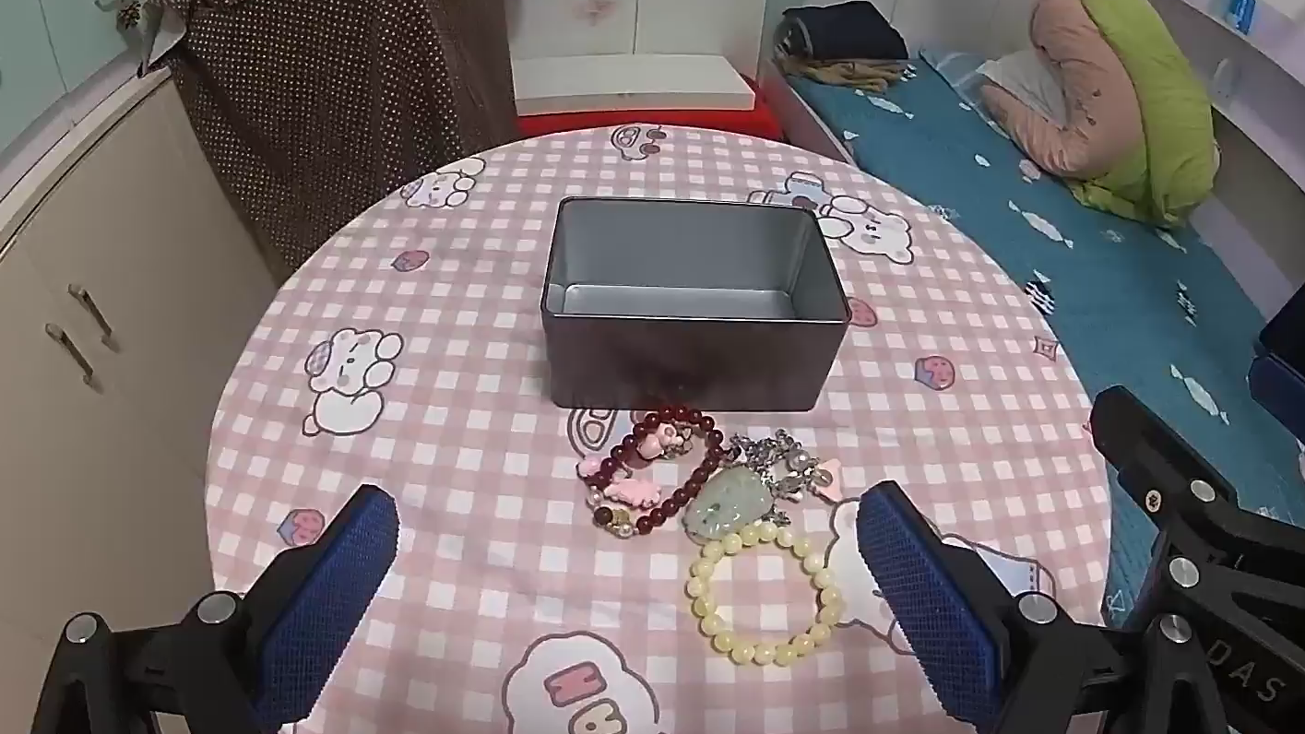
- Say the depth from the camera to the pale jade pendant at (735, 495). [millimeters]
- Approximately 257 mm.
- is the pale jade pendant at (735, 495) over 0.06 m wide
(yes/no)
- no
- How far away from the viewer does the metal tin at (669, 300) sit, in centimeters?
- About 35.6 cm.
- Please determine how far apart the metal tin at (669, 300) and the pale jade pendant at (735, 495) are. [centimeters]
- Looks like 14.0 cm.
